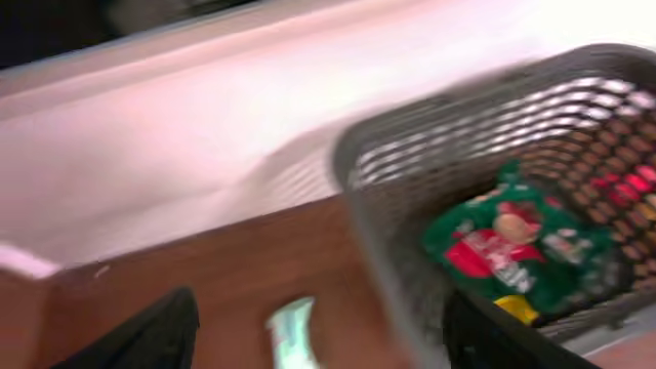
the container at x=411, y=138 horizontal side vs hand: right
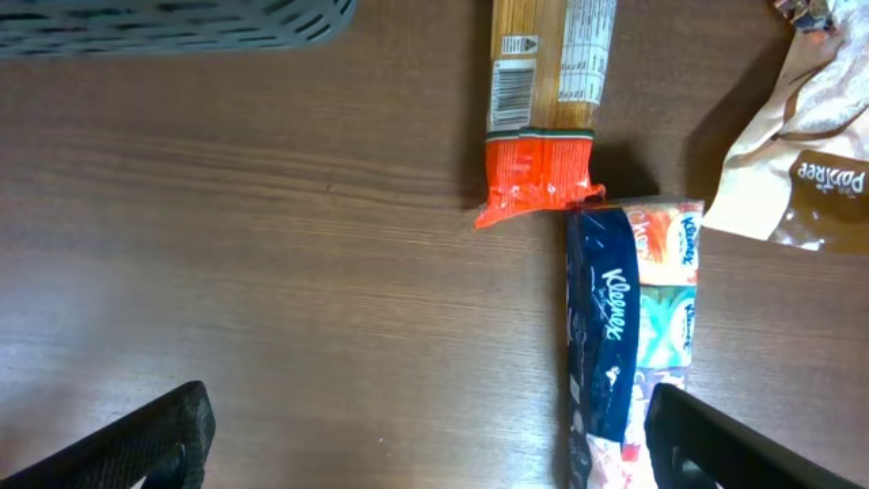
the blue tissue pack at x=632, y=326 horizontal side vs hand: right
